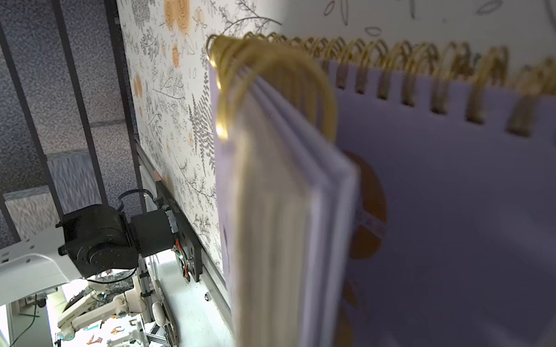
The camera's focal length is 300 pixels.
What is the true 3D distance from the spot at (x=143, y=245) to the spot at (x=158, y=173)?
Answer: approximately 0.141 metres
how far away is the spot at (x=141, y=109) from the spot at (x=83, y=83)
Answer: approximately 0.166 metres
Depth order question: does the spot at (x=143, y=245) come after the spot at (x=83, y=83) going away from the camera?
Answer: no
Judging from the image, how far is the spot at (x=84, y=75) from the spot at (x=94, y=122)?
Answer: approximately 0.089 metres
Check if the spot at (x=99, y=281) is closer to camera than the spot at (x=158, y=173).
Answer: yes
